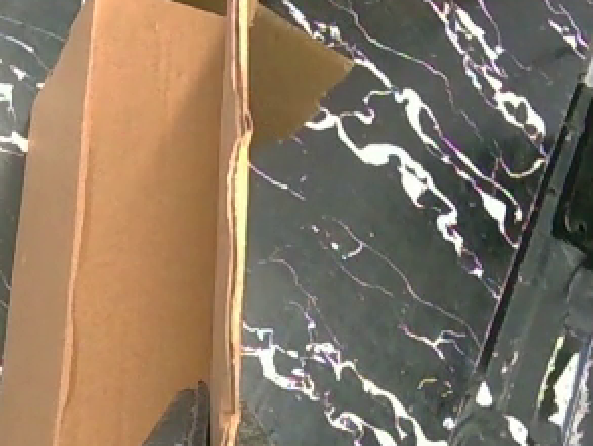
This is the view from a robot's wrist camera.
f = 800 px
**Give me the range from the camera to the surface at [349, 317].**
Around 0.385 m.

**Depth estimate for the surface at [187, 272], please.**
Around 0.208 m.

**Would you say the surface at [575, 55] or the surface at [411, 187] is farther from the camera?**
The surface at [575, 55].

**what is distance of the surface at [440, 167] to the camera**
Around 0.456 m.

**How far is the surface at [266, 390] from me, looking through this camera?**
Around 0.344 m.

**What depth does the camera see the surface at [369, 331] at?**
Around 0.389 m.

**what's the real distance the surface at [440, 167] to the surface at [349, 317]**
Around 0.117 m.

